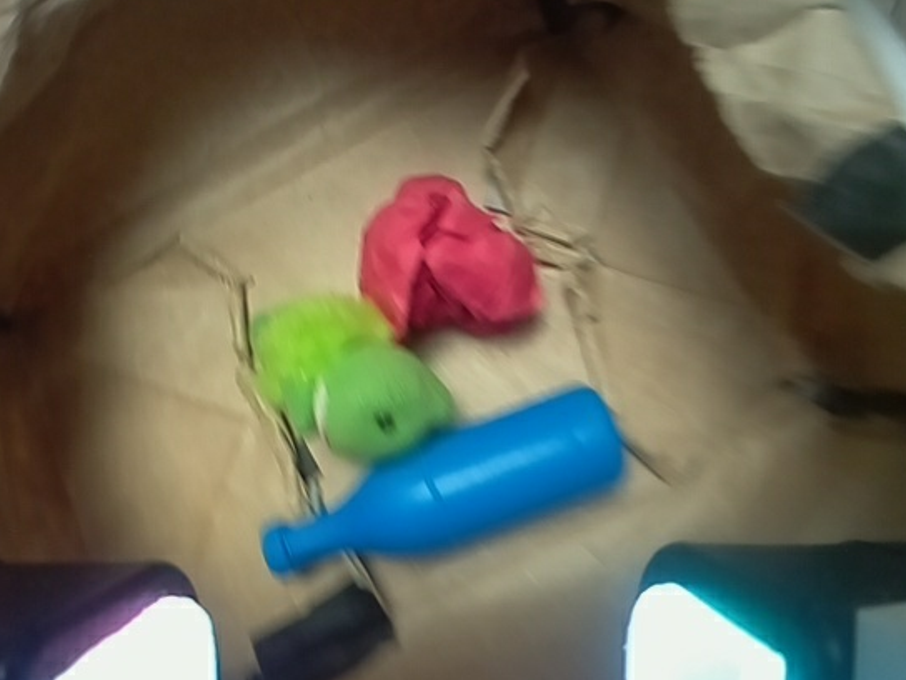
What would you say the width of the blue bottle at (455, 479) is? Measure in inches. Maybe 1.2 in.
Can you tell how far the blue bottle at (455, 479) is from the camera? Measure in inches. I'd estimate 6.1 in.
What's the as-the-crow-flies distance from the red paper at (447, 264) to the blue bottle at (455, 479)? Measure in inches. Straight line: 2.3 in.
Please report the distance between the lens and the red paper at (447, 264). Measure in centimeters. It's about 15.1 cm away.
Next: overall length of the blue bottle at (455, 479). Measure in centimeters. Best guess, 11.0 cm.
